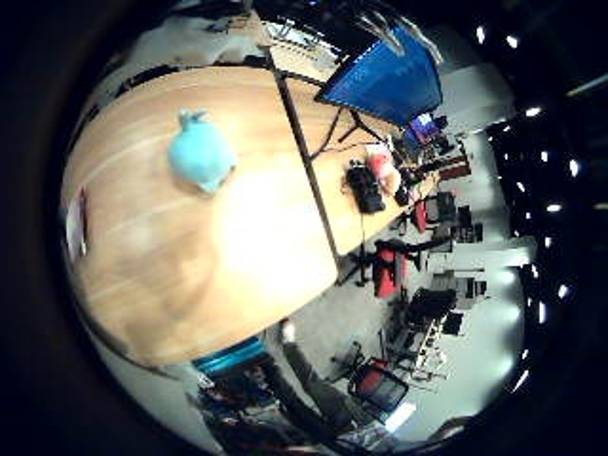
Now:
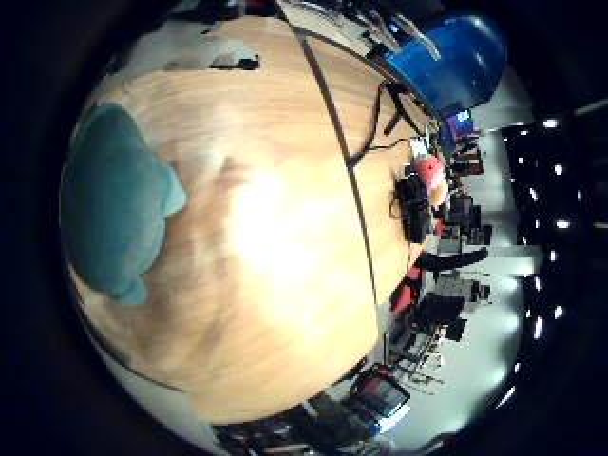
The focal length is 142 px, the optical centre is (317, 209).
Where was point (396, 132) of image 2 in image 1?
[350, 139]
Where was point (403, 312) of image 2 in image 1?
[397, 309]
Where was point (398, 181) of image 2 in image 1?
[348, 170]
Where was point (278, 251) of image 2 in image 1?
[267, 189]
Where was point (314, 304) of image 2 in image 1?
[283, 220]
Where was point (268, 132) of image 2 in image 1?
[264, 144]
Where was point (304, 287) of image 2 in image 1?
[278, 209]
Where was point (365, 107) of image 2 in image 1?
[321, 125]
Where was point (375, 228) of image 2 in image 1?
[328, 198]
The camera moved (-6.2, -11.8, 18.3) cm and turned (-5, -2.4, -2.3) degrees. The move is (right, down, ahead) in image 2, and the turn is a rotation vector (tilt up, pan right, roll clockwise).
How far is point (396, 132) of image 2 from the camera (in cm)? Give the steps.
Match in image 1: (350, 139)
Lens distortion: too large to triangulate
Estimated depth: about 38.9 cm
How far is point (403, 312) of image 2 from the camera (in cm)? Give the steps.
Match in image 1: (397, 309)
Lens distortion: too large to triangulate
Estimated depth: about 194.6 cm
